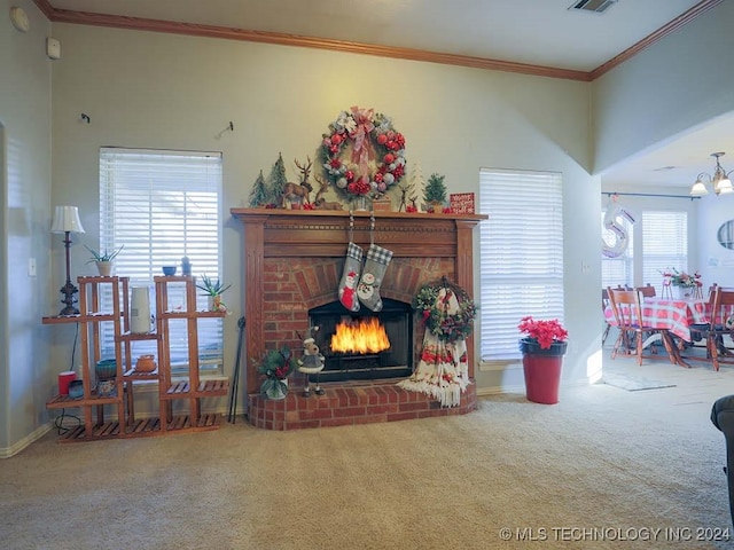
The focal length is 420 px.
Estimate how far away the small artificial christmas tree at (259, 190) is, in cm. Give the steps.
Edges: (259, 170), (259, 207)
Physical size ≈ 28.4 cm
Size in pixels = 207 - 170 = 37 px
Depth = focal length · physical size / size in pixels = 420 · 28.4 / 37 = 322.4 cm
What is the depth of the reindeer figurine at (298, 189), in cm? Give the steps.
Edges: (296, 159), (293, 209)
Physical size ≈ 38.5 cm
Size in pixels = √((296 - 293)² + (209 - 159)²) = 50 px
Depth = focal length · physical size / size in pixels = 420 · 38.5 / 50 = 323.4 cm
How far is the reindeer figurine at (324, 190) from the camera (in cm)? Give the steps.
Edges: (321, 176), (322, 209)
Physical size ≈ 26.3 cm
Size in pixels = √((322 - 321)² + (209 - 176)²) = 33 px
Depth = focal length · physical size / size in pixels = 420 · 26.3 / 33 = 334.7 cm
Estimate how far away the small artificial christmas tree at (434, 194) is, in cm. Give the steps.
Edges: (434, 172), (434, 211)
Physical size ≈ 32.1 cm
Size in pixels = 211 - 172 = 39 px
Depth = focal length · physical size / size in pixels = 420 · 32.1 / 39 = 345.7 cm
